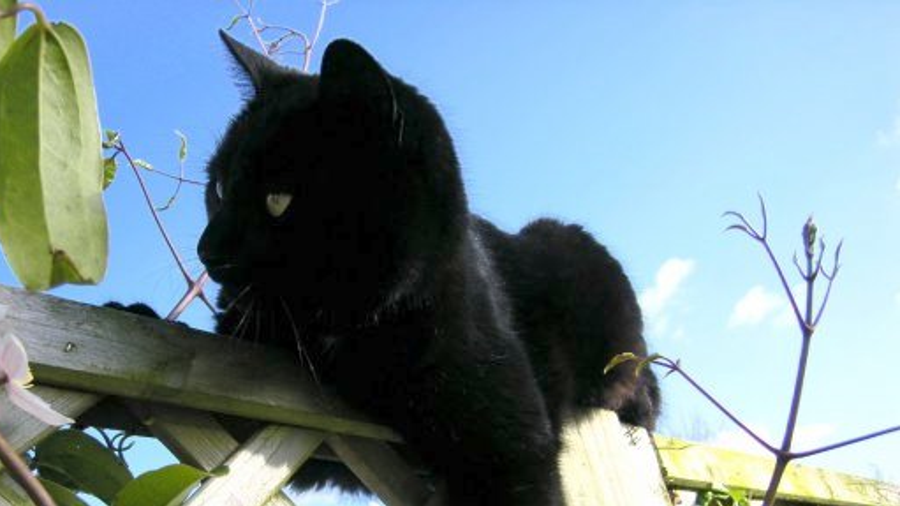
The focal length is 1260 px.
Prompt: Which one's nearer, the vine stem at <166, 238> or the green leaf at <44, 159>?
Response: the green leaf

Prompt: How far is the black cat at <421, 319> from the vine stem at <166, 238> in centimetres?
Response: 16.8 cm

